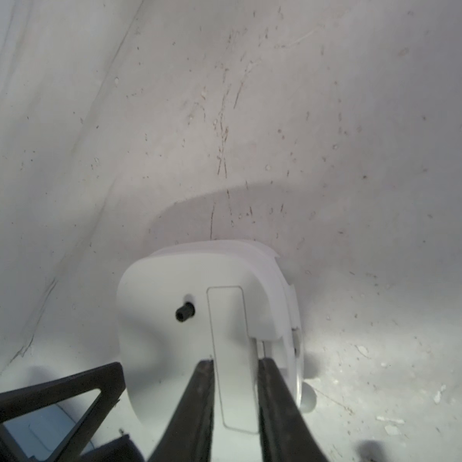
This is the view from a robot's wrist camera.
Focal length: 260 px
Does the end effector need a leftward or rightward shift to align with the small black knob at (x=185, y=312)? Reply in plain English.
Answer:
Compared with the jaws, the small black knob at (x=185, y=312) is off to the left.
